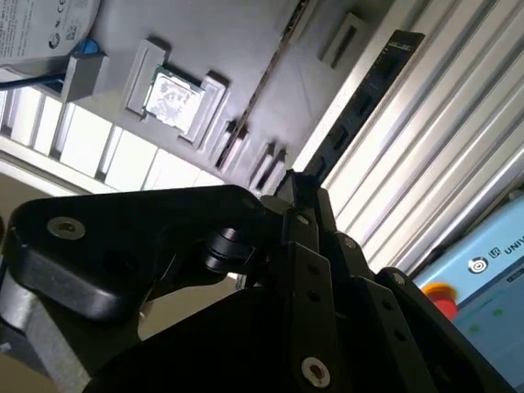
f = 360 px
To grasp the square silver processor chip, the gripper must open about 0.036 meters.
